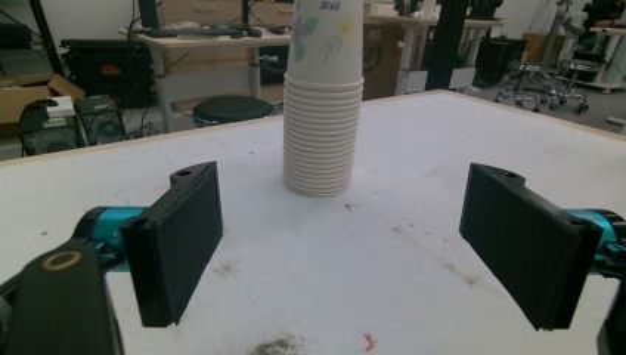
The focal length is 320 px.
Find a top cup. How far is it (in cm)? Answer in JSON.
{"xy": [325, 62], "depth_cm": 25.5}
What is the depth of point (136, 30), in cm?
146.3
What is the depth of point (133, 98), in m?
2.449
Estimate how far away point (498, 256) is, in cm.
8.9
